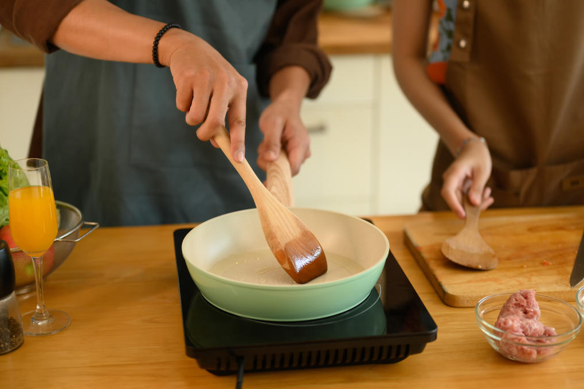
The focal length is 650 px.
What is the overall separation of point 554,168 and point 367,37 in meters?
1.04

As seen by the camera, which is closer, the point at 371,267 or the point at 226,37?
the point at 371,267

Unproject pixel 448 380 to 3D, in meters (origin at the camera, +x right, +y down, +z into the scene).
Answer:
(0.18, 0.21, 0.75)

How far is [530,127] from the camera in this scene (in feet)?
4.29

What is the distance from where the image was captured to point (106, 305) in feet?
2.95

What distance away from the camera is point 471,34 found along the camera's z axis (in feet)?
4.16

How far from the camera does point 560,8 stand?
1.23m

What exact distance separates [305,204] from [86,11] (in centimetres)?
154

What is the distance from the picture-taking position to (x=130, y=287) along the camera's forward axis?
3.12 feet

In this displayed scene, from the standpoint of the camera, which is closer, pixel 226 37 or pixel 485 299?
pixel 485 299

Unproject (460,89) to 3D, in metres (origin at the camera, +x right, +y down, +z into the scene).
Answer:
(0.34, -0.21, 1.31)

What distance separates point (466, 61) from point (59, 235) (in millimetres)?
834

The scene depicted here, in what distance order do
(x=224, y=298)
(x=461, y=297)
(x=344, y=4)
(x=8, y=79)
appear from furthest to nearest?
(x=344, y=4) > (x=8, y=79) > (x=461, y=297) > (x=224, y=298)

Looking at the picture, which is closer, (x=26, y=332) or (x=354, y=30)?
(x=26, y=332)

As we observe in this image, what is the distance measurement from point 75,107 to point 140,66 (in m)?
0.18

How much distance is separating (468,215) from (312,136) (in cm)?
126

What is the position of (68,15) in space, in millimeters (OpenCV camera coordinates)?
(-326, -261, 939)

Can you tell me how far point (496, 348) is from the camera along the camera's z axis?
783 mm

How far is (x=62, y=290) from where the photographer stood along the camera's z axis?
94cm

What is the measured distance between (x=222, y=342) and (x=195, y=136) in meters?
0.70

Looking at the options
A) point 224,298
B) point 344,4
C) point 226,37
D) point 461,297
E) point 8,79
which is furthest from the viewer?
point 344,4

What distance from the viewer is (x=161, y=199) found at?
1358mm

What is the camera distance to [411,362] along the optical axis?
0.78m
